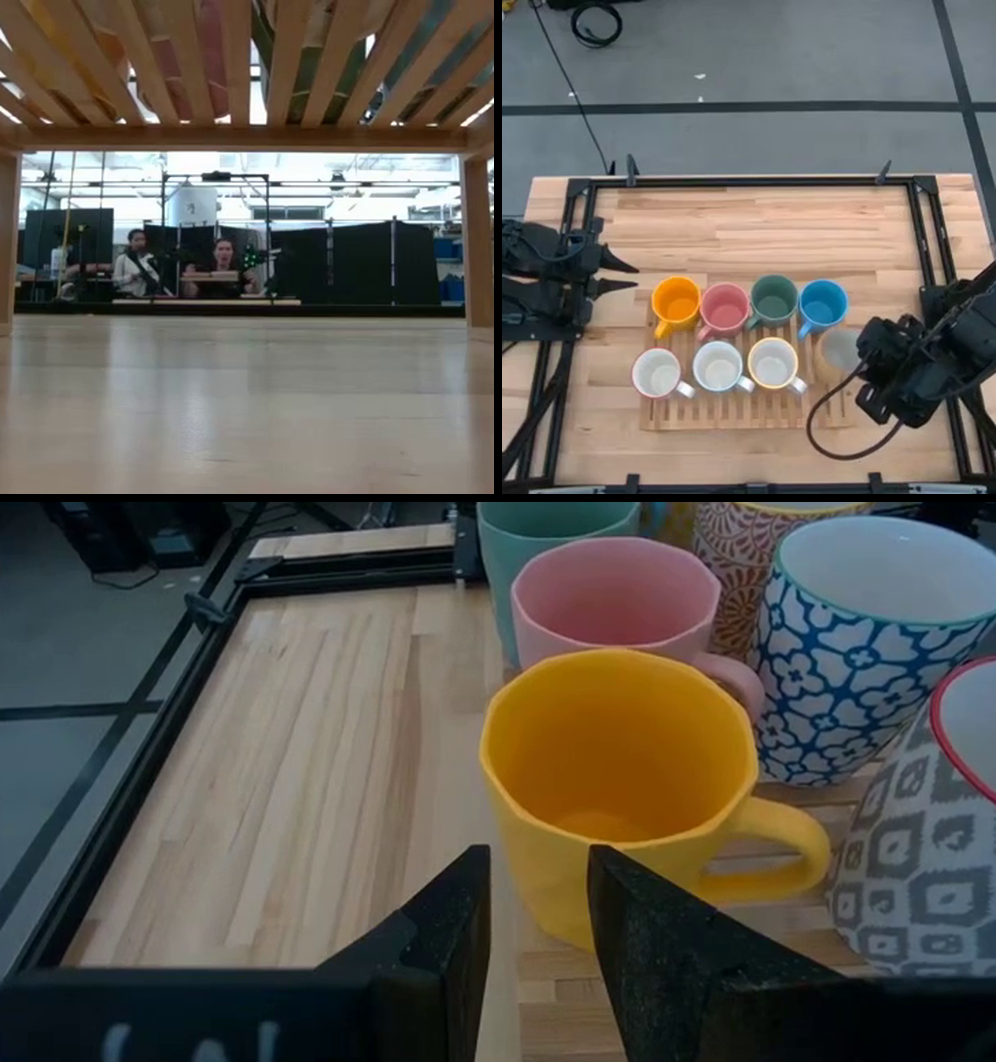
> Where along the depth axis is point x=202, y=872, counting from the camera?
47 cm
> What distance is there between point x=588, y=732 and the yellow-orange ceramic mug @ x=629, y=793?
4 cm
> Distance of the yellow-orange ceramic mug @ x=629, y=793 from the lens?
24 cm
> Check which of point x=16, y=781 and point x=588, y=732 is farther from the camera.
Point x=16, y=781
